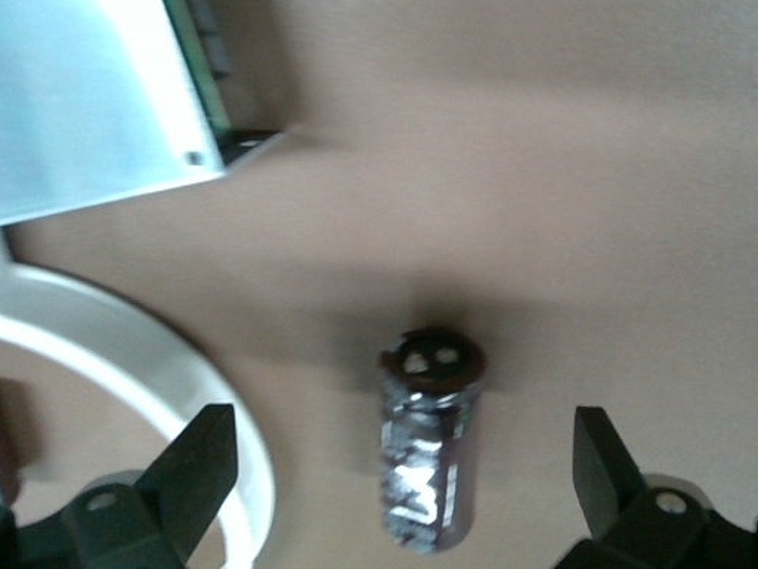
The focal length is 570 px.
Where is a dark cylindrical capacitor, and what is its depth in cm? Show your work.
Pixel: (433, 368)
Edge pixels: (381, 439), (475, 439)
Size in the image = 475 - 381 = 94 px
Actual size: about 2.6 cm
Distance = focal length * actual size / size in the image = 570 * 2.6 / 94 = 15.8 cm
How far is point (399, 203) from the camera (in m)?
0.16
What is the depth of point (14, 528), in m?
0.10
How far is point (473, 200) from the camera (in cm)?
15.7
